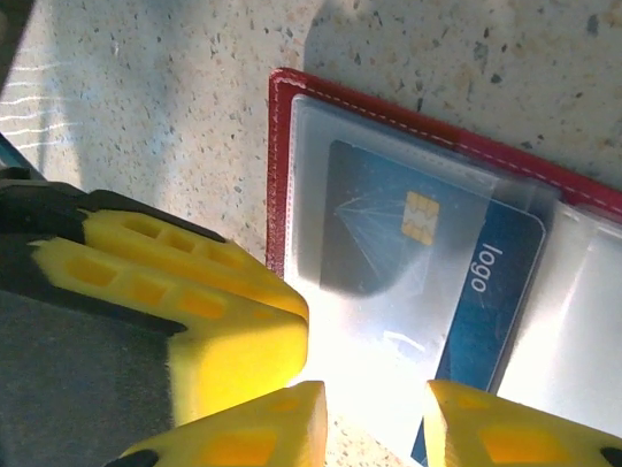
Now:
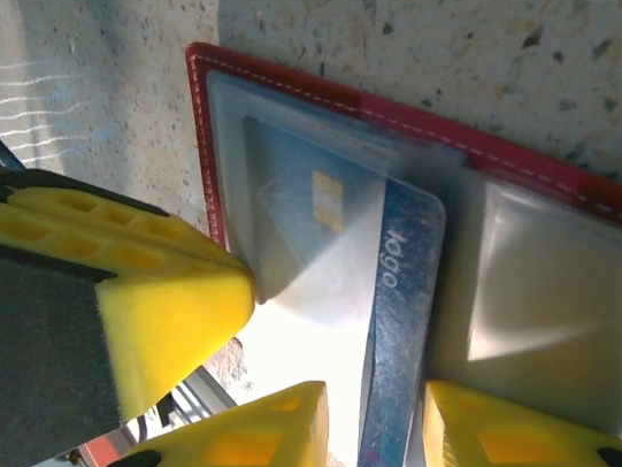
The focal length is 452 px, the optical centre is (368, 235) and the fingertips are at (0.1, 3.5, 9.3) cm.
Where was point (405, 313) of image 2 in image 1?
[491, 314]
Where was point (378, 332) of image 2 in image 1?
[458, 330]
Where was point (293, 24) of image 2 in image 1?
[394, 61]
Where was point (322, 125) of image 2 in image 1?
[423, 154]
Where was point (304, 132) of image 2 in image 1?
[402, 159]
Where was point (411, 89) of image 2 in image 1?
[512, 131]
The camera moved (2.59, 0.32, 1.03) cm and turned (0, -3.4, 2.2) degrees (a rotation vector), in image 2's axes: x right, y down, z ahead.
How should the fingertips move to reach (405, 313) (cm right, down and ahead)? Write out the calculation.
Match in image 1: (491, 314)
Lens distortion: small
Corrected for the turn = (491, 314) rotated by (0, 3.4, -2.2) degrees = (523, 310)
Parallax in x = 523 - 405 = 118 px
Pixels from centre = 523 - 368 = 155 px
Depth = (focal length * move right - pixels from centre * move ahead) / parallax = (452 * 2.59 - 155 * 1.03) / 118 = (1170.68 - 159.65) / 118 = 1011.03 / 118 = 8.6 cm
Right of the camera = (x - centre x) * depth / focal length = (405 - 368) * 8.6 / 452 = 0.7 cm
Down from the camera = (y - centre y) * depth / focal length = (313 - 235) * 8.6 / 452 = 1.5 cm
From the fingertips = (right, down, depth) - fingertips = (0.7, 1.5, 8.6) - (0.1, 3.5, 9.3) = (0.6, -2.0, -0.7) cm
Between the fingers? no
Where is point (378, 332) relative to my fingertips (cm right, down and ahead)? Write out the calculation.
Match in image 1: (458, 330)
Lens distortion: small
Corrected for the turn = (458, 330) rotated by (0, 3.4, -2.2) degrees = (490, 327)
Parallax in x = 490 - 378 = 112 px
Pixels from centre = 490 - 368 = 122 px
Depth = (focal length * move right - pixels from centre * move ahead) / parallax = (452 * 2.59 - 122 * 1.03) / 112 = (1170.68 - 125.66) / 112 = 1045.02 / 112 = 9.3 cm
Right of the camera = (x - centre x) * depth / focal length = (378 - 368) * 9.3 / 452 = 0.2 cm
Down from the camera = (y - centre y) * depth / focal length = (332 - 235) * 9.3 / 452 = 2.0 cm
From the fingertips = (right, down, depth) - fingertips = (0.2, 2.0, 9.3) - (0.1, 3.5, 9.3) = (0.1, -1.5, 0.0) cm
Between the fingers? maybe
